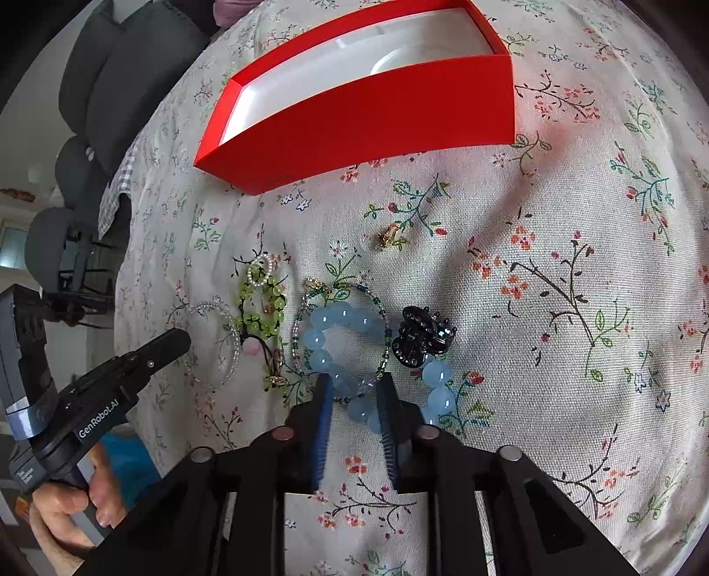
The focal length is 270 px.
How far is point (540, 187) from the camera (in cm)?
9.0
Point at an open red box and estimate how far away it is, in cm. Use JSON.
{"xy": [364, 110], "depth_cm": 9.6}
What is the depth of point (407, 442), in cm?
7.6
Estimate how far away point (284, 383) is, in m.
0.149
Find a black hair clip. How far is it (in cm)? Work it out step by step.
Position in the image: (421, 339)
Opposite edges: (413, 368), (432, 312)
Apparent size = √((432 - 413)² + (368 - 312)²) = 59 px
Actual size ≈ 2.4 cm
Distance from the camera = focal length × actual size / apparent size = 270 × 2.4 / 59 = 11.0 cm
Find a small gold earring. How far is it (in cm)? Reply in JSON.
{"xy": [392, 234], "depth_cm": 12.0}
